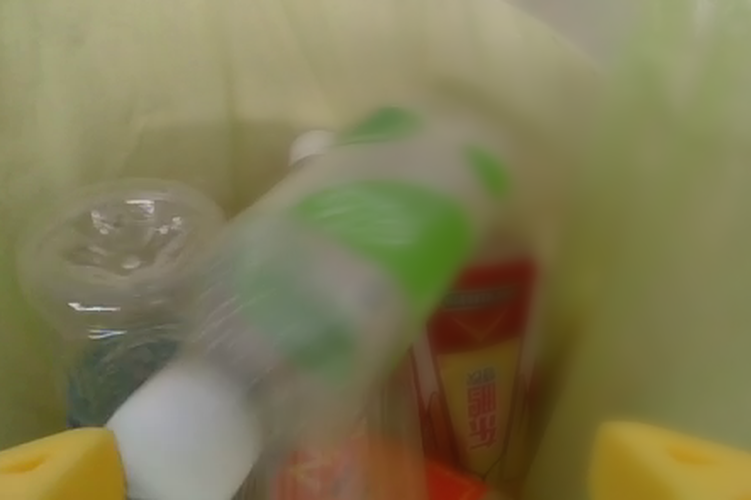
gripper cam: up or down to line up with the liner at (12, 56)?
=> up
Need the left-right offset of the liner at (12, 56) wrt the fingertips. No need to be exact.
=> 111 millimeters to the left
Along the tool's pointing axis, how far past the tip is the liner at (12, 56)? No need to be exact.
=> about 149 millimeters
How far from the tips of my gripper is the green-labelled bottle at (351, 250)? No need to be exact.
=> about 91 millimeters
